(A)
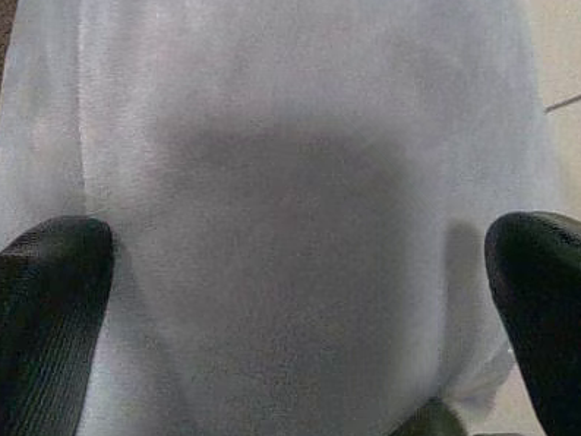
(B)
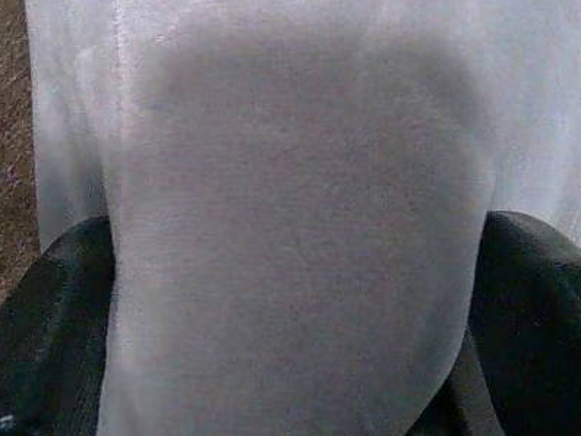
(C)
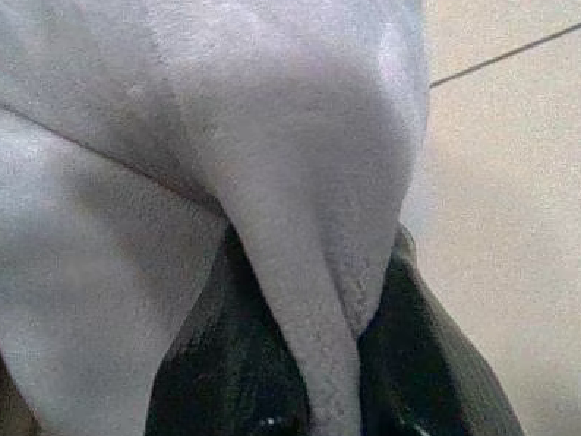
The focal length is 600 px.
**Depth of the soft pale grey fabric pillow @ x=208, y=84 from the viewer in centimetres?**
7.1

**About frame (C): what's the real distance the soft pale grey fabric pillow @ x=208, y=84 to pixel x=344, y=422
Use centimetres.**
4.1

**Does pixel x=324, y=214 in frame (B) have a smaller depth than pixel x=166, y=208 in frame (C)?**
yes

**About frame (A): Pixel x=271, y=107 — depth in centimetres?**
10.7

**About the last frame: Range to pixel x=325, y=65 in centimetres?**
7.3

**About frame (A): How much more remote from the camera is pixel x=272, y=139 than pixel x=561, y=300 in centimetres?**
2.3

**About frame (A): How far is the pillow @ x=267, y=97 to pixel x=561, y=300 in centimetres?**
5.7

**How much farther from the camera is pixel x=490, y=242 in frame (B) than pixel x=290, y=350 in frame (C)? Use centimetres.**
2.0

